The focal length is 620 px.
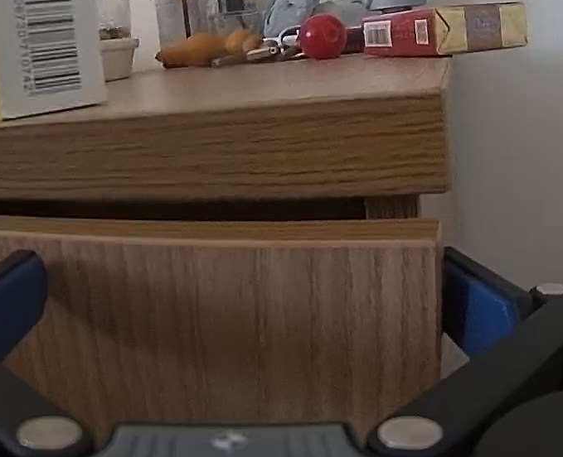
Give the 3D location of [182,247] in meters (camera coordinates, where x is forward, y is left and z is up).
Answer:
(0.130, 0.021, -0.004)

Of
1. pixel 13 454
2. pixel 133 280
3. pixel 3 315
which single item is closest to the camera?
pixel 13 454

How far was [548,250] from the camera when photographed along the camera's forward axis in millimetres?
599

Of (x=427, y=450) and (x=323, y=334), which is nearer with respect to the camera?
(x=427, y=450)

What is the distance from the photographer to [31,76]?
0.587 ft

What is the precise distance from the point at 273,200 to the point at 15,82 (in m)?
0.091

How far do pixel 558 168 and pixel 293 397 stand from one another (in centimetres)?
52.5

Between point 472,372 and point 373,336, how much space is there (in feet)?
0.159

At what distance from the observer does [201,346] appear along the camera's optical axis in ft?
0.447

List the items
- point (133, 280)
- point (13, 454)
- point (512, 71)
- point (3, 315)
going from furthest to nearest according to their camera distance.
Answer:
point (512, 71), point (133, 280), point (3, 315), point (13, 454)

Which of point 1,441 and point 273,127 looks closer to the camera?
point 1,441

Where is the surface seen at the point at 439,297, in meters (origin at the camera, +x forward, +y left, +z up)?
(0.117, -0.031, -0.014)

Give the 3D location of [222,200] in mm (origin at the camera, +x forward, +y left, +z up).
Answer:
(164, 16, 7)

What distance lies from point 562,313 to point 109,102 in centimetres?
16.0

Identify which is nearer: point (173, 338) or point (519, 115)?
point (173, 338)

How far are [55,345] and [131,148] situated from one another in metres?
0.057

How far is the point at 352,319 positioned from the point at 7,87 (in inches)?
5.02

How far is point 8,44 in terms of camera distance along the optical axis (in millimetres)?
172

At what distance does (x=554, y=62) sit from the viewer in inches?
21.17

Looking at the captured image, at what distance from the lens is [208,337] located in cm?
13.5

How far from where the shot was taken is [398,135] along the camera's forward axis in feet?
0.462

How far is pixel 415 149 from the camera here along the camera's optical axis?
141mm

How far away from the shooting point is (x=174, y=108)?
0.513 ft
